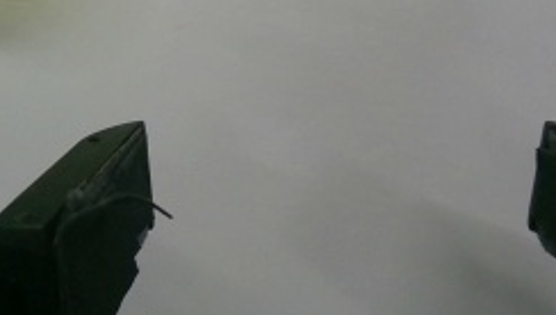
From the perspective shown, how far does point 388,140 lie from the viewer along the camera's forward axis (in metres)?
0.143

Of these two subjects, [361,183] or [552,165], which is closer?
[552,165]

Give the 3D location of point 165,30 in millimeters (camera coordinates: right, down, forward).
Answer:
(-41, -46, 177)

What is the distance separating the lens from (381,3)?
0.536ft

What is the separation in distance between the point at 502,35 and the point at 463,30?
0.039 ft

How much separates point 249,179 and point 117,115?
53 millimetres

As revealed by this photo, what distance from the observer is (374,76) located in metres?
0.153

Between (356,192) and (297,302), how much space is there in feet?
0.109

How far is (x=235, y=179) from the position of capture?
14.7 centimetres

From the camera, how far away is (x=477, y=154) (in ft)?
0.448

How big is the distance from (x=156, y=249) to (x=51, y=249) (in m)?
0.078

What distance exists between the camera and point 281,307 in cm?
13.0

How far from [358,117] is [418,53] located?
2.9cm

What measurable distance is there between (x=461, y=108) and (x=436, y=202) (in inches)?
1.18

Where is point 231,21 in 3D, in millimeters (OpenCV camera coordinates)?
(-16, -48, 173)

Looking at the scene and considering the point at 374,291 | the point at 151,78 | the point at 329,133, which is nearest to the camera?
the point at 374,291

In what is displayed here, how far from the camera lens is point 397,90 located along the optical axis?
149 mm

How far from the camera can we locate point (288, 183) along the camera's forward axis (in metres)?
0.143

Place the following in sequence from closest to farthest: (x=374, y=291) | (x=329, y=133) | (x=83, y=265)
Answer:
(x=83, y=265), (x=374, y=291), (x=329, y=133)

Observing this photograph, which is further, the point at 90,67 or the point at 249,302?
the point at 90,67

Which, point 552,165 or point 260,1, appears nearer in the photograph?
point 552,165

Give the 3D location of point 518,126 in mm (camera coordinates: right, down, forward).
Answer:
(68, -9, 137)

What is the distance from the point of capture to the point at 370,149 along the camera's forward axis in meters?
0.143
